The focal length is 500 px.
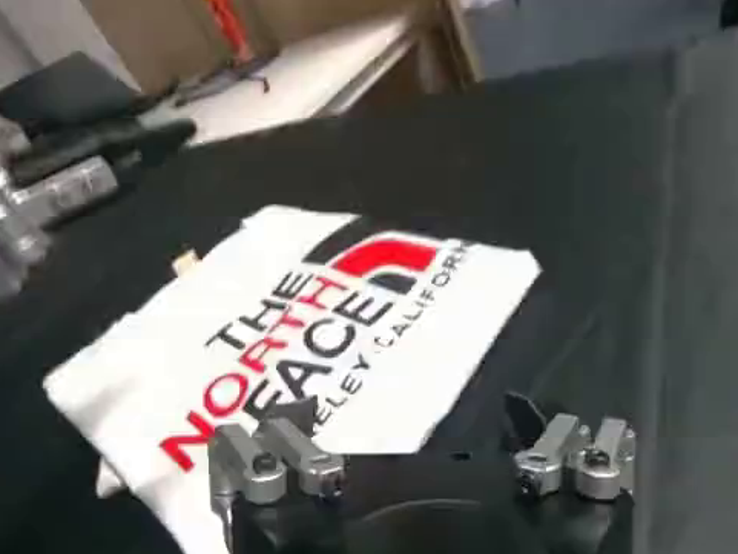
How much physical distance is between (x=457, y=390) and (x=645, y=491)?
10.2 centimetres

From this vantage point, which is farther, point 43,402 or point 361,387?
point 43,402

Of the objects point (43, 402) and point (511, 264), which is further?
point (43, 402)

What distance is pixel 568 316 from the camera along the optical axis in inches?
11.56

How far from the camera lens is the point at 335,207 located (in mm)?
535

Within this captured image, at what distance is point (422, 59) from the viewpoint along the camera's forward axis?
1.21 metres

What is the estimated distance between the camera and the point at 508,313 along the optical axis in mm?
309

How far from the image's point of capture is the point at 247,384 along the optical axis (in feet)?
1.13

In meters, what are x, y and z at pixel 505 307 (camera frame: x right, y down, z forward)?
(0.087, 0.020, 0.314)

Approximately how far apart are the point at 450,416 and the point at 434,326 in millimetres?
67

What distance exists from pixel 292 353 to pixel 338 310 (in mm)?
47

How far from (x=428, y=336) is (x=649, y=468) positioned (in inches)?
5.61

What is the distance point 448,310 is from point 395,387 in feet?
0.22

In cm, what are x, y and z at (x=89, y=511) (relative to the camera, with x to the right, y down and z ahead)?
(-18.4, 15.5, 33.2)

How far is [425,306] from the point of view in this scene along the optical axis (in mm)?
340

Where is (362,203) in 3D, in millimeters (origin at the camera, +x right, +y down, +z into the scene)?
(-6, -76, 519)

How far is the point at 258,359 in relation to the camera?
36.1cm

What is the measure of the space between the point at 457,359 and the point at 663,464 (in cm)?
11.6

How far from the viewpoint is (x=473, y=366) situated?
28.4cm

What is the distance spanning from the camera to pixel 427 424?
0.26 metres
